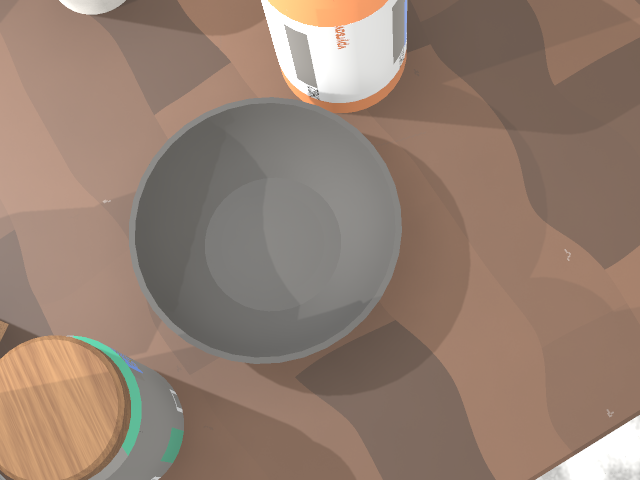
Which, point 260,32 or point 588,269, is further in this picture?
point 260,32

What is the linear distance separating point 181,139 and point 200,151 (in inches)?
0.59

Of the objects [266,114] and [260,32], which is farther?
[260,32]

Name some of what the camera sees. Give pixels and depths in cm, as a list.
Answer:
- jar [84,413]: 41.8 cm

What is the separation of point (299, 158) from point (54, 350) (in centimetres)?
17.3

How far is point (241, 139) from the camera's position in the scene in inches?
21.18

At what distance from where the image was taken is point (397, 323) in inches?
20.89

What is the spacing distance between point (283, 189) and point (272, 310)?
0.205ft

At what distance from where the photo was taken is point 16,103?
0.573 metres

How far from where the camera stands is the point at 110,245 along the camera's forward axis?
0.551m

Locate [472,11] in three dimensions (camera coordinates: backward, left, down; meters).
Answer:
(-0.566, -0.080, -0.120)

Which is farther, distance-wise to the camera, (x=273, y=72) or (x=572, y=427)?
(x=273, y=72)

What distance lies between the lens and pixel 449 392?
521 mm

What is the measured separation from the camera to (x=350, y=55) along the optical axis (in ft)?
1.599

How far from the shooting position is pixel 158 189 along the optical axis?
0.525 m

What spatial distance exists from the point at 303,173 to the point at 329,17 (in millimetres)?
114

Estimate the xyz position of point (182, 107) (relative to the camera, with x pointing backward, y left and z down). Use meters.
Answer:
(-0.566, 0.072, -0.070)

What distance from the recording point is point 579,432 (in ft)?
1.679
